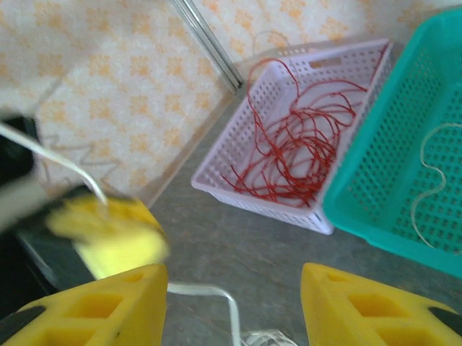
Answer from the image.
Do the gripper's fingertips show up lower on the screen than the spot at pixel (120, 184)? Yes.
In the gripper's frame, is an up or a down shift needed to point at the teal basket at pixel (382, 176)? It's down.
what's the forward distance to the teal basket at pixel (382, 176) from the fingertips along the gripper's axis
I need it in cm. Something like 25.2 centimetres.
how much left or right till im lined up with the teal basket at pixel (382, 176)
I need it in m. It comes to 0.191 metres right.
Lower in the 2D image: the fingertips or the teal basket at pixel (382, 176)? In the 2D image, the fingertips appear lower than the teal basket at pixel (382, 176).
